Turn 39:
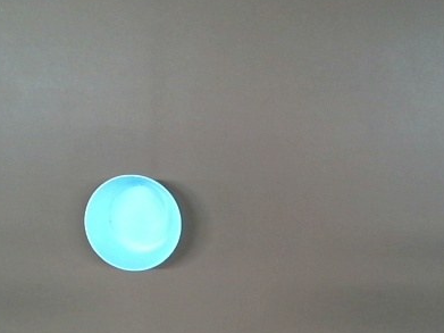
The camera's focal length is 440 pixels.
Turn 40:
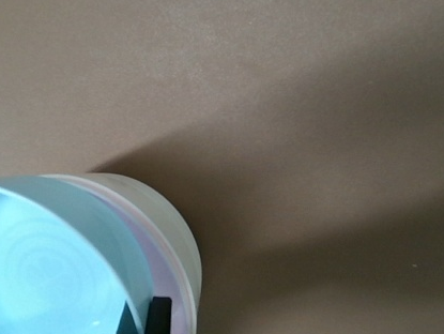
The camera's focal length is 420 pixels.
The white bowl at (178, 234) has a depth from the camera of 0.18 m.
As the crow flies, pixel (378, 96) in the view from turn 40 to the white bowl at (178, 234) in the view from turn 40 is 0.10 m.
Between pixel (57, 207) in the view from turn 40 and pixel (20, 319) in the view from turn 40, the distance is 0.08 m.
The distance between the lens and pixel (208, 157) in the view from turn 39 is 0.56 m.
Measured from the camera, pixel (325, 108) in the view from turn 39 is 0.55 m away.
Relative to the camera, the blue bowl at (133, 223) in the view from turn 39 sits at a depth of 0.57 m.
